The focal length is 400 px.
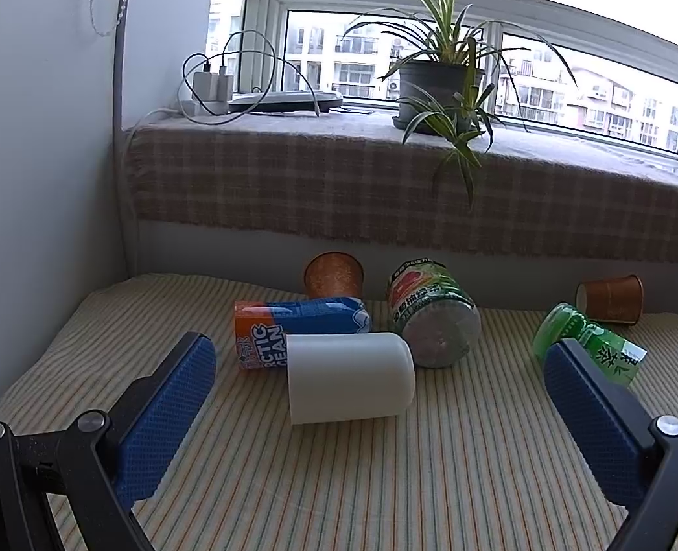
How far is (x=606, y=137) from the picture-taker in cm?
112.2

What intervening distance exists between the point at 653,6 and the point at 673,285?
48.94 inches

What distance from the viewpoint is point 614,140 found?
1113 millimetres

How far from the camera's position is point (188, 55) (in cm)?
62.9

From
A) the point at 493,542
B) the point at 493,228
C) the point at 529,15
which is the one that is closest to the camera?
the point at 493,542

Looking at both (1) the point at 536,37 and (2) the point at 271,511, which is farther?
(1) the point at 536,37

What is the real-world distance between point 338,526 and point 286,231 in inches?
14.81

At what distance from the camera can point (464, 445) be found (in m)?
0.296

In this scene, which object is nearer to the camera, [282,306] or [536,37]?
[282,306]

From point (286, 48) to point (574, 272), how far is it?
3.522 ft

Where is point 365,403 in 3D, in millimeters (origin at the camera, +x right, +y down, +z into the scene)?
(18, 95, 284)

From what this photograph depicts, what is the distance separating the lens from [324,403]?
27.7 centimetres

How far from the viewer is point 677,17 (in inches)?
34.53

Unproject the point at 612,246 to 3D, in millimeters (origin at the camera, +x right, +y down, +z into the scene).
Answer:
(403, -34, 490)

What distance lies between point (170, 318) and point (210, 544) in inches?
10.81

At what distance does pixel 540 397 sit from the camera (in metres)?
0.342

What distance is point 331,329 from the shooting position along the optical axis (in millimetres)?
351

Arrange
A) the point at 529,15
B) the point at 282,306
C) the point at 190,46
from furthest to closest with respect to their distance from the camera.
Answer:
the point at 529,15, the point at 190,46, the point at 282,306

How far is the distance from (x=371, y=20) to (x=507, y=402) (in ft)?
3.762

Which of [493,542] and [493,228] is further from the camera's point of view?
[493,228]

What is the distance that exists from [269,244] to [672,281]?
2.165ft

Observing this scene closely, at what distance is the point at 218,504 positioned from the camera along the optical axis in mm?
234

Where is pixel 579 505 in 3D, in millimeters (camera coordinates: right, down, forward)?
(173, 182, 225)
